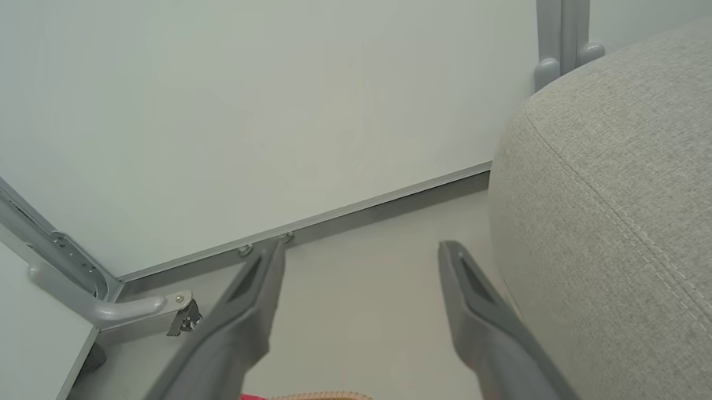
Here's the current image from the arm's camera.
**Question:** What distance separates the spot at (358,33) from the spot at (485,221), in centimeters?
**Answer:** 38.9cm

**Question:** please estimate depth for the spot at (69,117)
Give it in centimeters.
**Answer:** 61.1cm

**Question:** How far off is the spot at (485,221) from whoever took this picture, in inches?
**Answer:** 27.9in

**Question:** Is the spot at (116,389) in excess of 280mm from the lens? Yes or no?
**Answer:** yes

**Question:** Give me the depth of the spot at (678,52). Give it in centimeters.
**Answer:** 30.4cm

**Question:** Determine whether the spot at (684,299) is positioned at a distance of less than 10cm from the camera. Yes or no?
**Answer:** no

